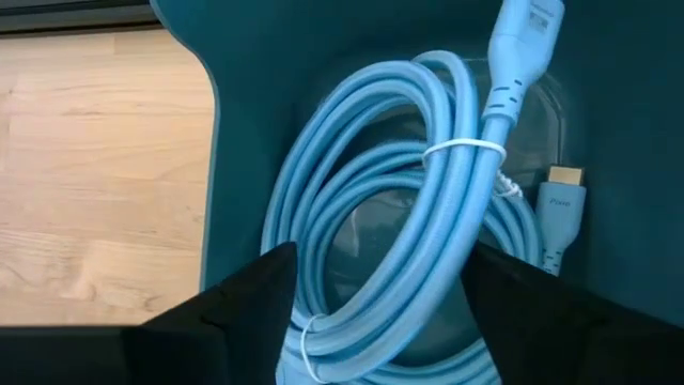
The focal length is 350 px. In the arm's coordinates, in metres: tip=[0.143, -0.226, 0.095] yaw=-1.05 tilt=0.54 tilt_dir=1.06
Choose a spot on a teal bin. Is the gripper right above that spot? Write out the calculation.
Teal bin: at (276, 48)
Where the gripper would land: (376, 253)
Gap right in the picture: about -0.052 m
Gap up in the picture: about 0.090 m
Picture right, in the arm's axes = (cos(yaw), sin(yaw)) = (cos(-1.05), sin(-1.05)) = (0.498, -0.867)
Picture up, in the arm's axes = (-sin(yaw), cos(yaw)) = (0.867, 0.498)
Move = gap right * picture right + gap up * picture up = -0.052 * (0.498, -0.867) + 0.090 * (0.867, 0.498) = (0.052, 0.090) m
New position = tip + move = (0.143, -0.226) + (0.052, 0.090) = (0.195, -0.136) m
Distance to move = sqrt(0.052^2 + 0.090^2) = 0.104 m
Lined up (within 0.02 m)? 0.104 >= 0.02, so no
